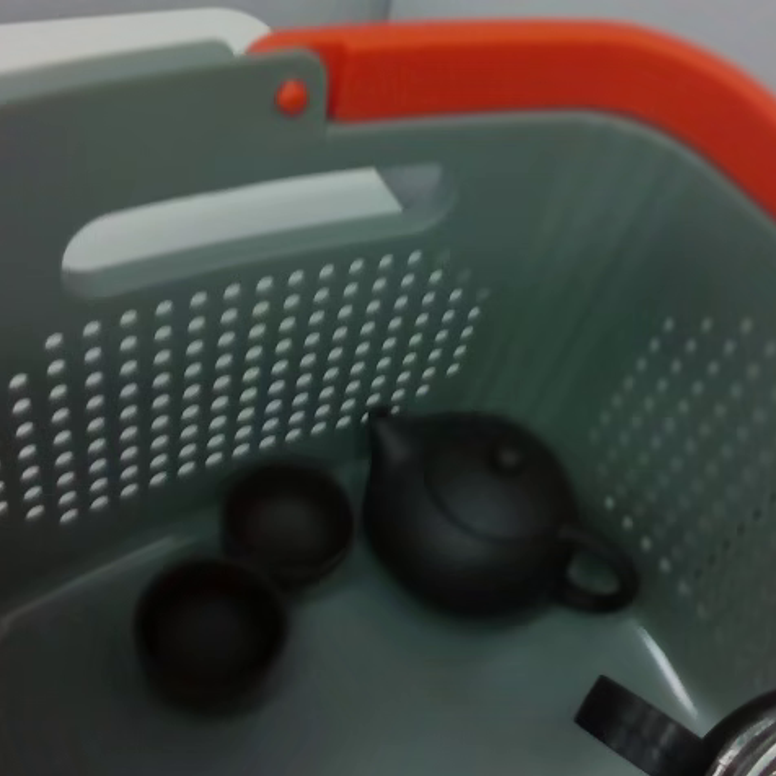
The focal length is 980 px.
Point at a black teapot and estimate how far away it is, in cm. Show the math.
Pixel: (473, 522)
Opposite edges: (499, 612), (502, 418)
Apparent size = sqrt((502 - 499)^2 + (612 - 418)^2) = 194 px
True size: about 7.0 cm
Distance from the camera = focal length * true size / apparent size = 980 * 7.0 / 194 = 35.4 cm
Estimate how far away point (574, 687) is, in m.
0.360
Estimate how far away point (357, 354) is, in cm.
34.5
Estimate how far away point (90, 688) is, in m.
0.318
